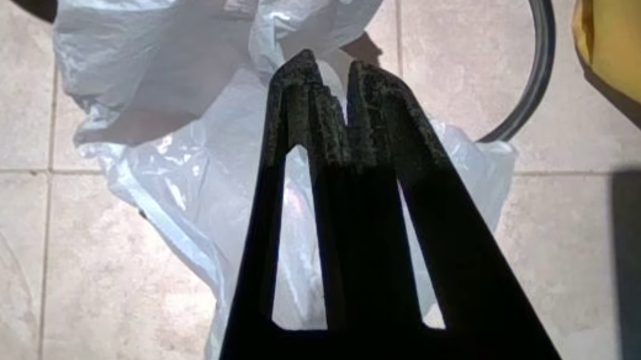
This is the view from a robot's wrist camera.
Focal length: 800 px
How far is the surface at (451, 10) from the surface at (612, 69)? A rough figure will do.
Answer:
14 centimetres
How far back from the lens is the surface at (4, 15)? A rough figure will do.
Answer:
69 centimetres
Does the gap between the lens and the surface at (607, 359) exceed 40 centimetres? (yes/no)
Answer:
yes
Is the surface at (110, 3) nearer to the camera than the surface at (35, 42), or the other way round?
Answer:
the surface at (110, 3)
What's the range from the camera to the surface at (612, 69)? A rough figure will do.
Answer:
66 centimetres
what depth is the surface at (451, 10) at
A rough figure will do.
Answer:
70 centimetres
